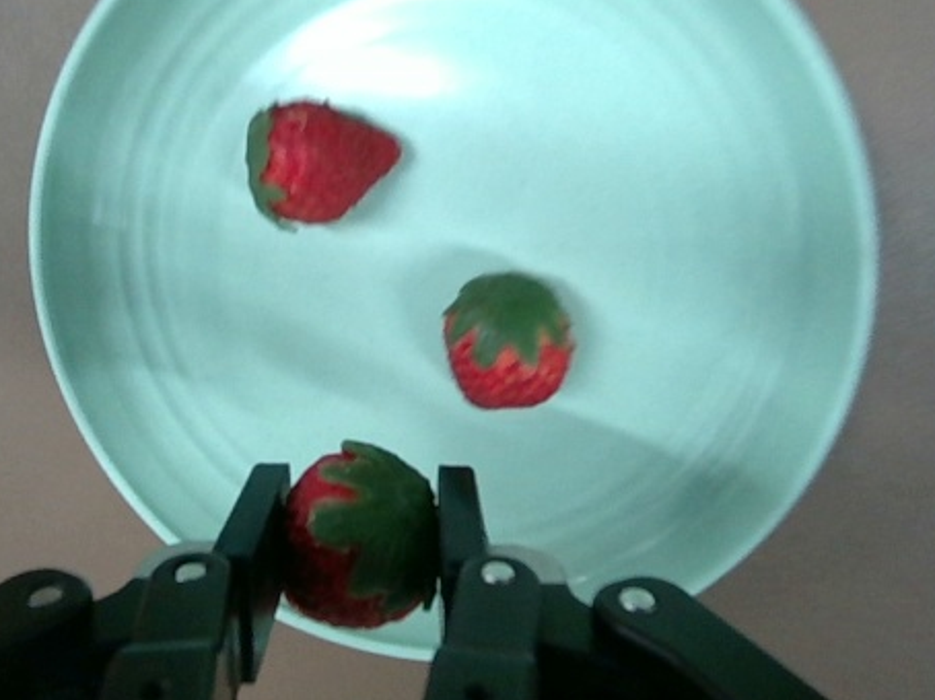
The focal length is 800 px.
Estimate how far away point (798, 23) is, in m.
0.161
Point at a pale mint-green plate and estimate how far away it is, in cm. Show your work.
Position in the image: (614, 101)
Endpoints: (39, 143), (875, 259)
Apparent size = √((875 - 39)² + (259 - 143)²) = 844 px
Physical size ≈ 19.3 cm
Distance = focal length · physical size / apparent size = 800 · 19.3 / 844 = 18.3 cm
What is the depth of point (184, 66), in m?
0.200
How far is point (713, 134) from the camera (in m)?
0.187
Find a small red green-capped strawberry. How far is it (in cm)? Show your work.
Position in the image: (361, 513)
Endpoints: (361, 443), (361, 626)
Apparent size = 626 - 443 = 183 px
Physical size ≈ 3.2 cm
Distance = focal length · physical size / apparent size = 800 · 3.2 / 183 = 14.0 cm
